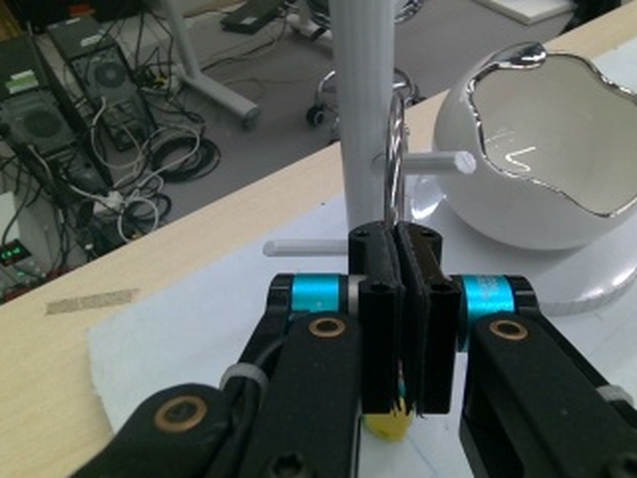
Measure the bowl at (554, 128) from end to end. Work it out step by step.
Actual size ≈ 12.1 cm
Endpoints: (453, 90), (631, 213)
Size in pixels = √((631 − 453)² + (213 − 90)²) = 216 px
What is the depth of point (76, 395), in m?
0.269
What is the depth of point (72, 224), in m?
1.249
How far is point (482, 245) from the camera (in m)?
0.295
